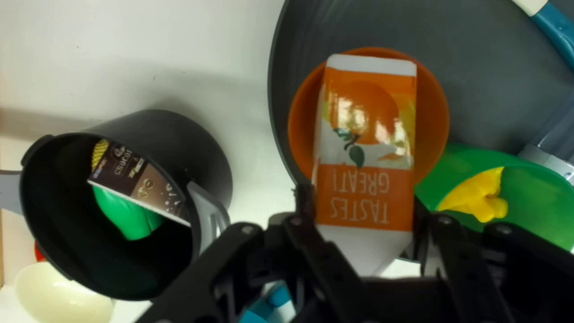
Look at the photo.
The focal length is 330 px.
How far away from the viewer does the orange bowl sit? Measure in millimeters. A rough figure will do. Estimated at 160 millimetres.
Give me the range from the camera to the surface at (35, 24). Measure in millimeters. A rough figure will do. I'd estimate 244 millimetres.
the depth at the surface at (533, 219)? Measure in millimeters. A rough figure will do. Approximately 202 millimetres.
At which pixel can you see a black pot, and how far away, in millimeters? (179, 135), 212 millimetres
